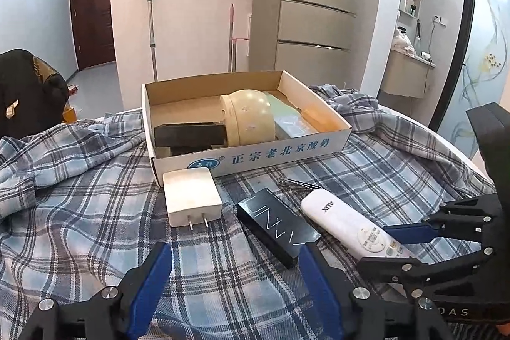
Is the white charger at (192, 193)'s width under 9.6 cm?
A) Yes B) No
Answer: A)
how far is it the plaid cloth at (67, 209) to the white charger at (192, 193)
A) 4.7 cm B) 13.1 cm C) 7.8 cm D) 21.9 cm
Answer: B)
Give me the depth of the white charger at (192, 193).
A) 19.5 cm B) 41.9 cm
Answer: A)
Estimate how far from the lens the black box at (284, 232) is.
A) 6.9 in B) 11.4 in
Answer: A)
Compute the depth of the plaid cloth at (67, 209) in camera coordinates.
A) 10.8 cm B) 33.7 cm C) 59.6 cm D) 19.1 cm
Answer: D)
